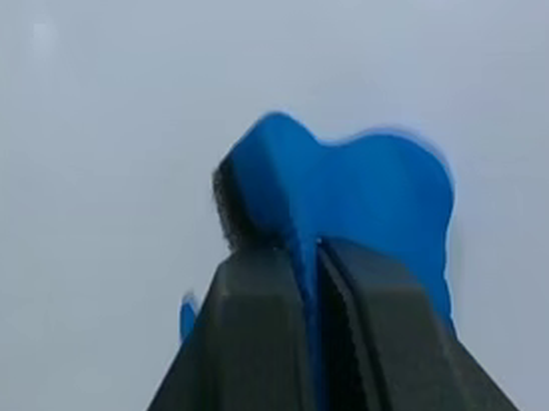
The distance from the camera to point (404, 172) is 11.1 cm.
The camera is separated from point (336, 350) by 7.5 cm.
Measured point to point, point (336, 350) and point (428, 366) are 0.9 cm apart.
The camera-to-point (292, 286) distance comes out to 8.0 cm.
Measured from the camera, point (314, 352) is 7.9 cm away.
